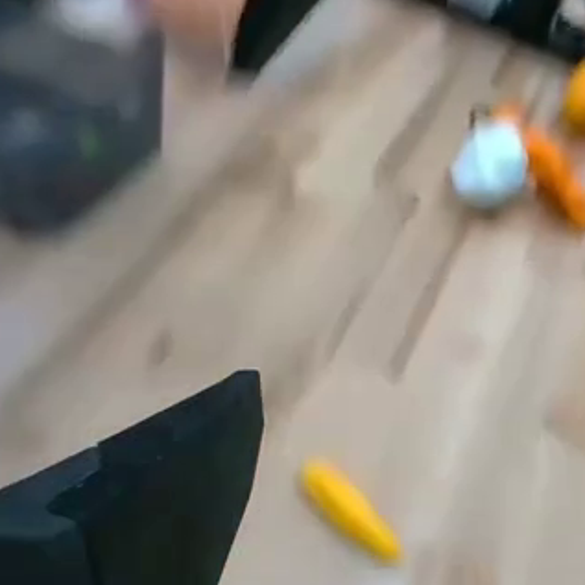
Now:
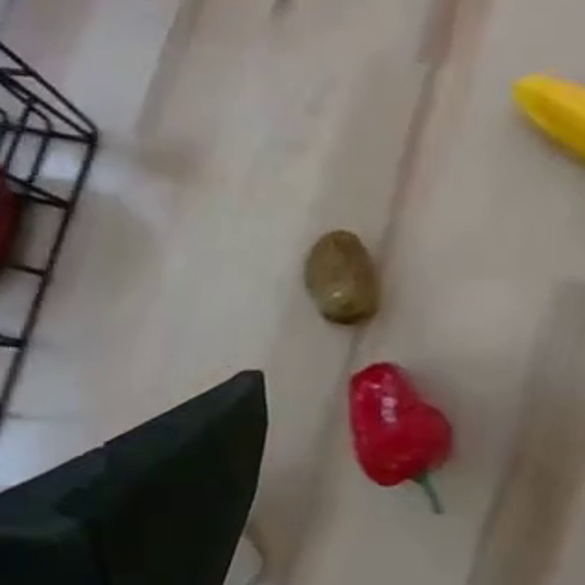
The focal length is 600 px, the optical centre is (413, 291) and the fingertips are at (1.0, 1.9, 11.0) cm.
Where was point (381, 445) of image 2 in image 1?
out of view
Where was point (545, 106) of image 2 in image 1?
[323, 492]
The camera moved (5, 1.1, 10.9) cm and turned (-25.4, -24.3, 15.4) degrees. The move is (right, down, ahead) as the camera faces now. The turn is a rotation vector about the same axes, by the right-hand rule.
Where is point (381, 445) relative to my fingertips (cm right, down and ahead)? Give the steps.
Same point in image 1: out of view, so can't triangulate
Depth by eye ~ 16.4 cm
Right of the camera = (x - centre x) * depth / focal length = (381 - 413) * 16.4 / 600 = -0.9 cm
Down from the camera = (y - centre y) * depth / focal length = (445 - 291) * 16.4 / 600 = 4.2 cm
From the fingertips = (right, down, depth) - fingertips = (-0.9, 4.2, 16.4) - (1.0, 1.9, 11.0) = (-1.9, 2.3, 5.4) cm
Between the fingers? no
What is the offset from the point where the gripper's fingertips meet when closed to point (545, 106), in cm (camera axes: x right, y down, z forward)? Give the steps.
Same point in image 1: (323, 492)
Lens distortion: small
Corrected for the turn = (323, 492) rotated by (25.4, 24.3, -15.4) degrees = (603, 201)
Shift in y = 201 - 106 = 95 px
Pixels from centre = 201 - 291 = -90 px
Depth = (focal length * move down - pixels from centre * move ahead) / shift = (600 * 1.1 - (-90) * 10.9) / 95 = (660 - (-981)) / 95 = 1641 / 95 = 17.3 cm
Right of the camera = (x - centre x) * depth / focal length = (545 - 413) * 17.3 / 600 = 3.8 cm
Down from the camera = (y - centre y) * depth / focal length = (106 - 291) * 17.3 / 600 = -5.3 cm
From the fingertips = (right, down, depth) - fingertips = (3.8, -5.3, 17.3) - (1.0, 1.9, 11.0) = (2.8, -7.2, 6.3) cm
Between the fingers? no
